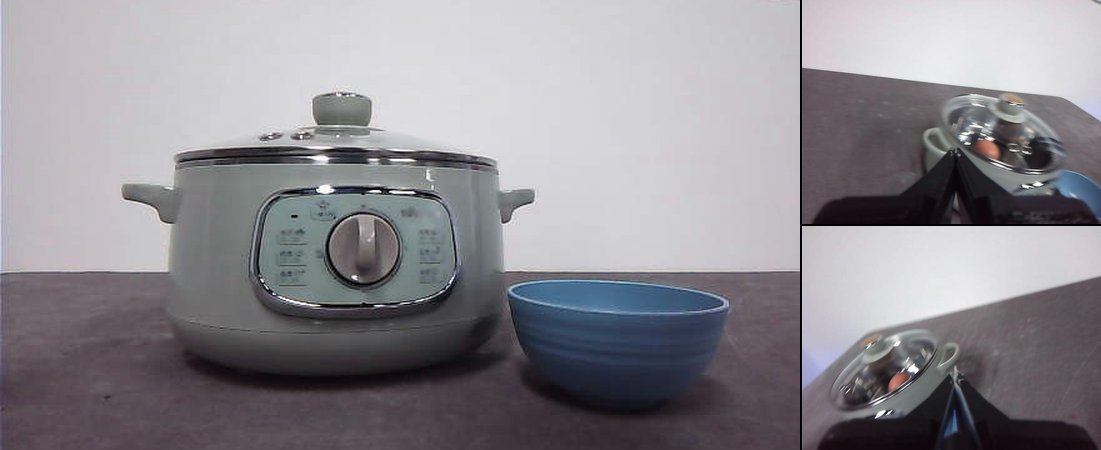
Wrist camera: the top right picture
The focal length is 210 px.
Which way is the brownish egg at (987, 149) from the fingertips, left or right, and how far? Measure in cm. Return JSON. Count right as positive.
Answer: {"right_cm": 6.6}
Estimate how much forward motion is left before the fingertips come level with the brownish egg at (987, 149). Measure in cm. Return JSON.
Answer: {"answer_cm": 25.2}
